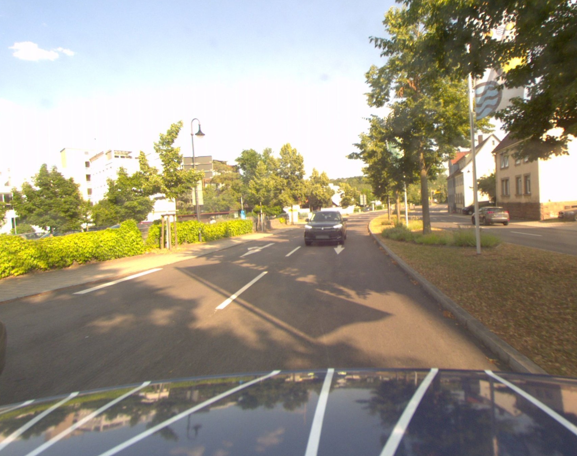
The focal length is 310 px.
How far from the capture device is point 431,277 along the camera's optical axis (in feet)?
21.3

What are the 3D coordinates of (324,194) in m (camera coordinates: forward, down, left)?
(47.74, -5.27, -5.94)

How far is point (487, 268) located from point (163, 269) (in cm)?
951

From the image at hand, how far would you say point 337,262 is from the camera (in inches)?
393

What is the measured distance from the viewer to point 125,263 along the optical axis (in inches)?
475

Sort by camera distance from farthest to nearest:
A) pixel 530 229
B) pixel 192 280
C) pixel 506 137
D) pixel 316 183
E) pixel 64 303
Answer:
pixel 316 183 → pixel 530 229 → pixel 192 280 → pixel 64 303 → pixel 506 137

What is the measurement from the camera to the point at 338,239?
558 inches

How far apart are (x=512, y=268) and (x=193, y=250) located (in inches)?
505

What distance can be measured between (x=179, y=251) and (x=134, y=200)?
13752mm

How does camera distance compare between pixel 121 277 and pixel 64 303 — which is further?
pixel 121 277

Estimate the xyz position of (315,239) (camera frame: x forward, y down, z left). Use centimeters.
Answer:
(1375, 51, -133)

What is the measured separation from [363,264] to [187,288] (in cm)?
495

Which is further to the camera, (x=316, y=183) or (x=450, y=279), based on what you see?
(x=316, y=183)

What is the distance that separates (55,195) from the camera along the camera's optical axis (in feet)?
89.8

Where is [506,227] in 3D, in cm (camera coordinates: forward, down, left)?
(2016, 2, -1583)

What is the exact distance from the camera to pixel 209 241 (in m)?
18.8

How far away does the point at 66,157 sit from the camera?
275ft

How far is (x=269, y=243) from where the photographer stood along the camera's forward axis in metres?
17.2

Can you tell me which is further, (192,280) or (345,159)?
(345,159)

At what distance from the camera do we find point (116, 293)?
7.69 metres

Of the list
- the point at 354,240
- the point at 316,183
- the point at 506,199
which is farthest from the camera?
the point at 316,183

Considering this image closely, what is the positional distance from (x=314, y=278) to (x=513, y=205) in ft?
93.6

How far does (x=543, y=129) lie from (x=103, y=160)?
88684mm
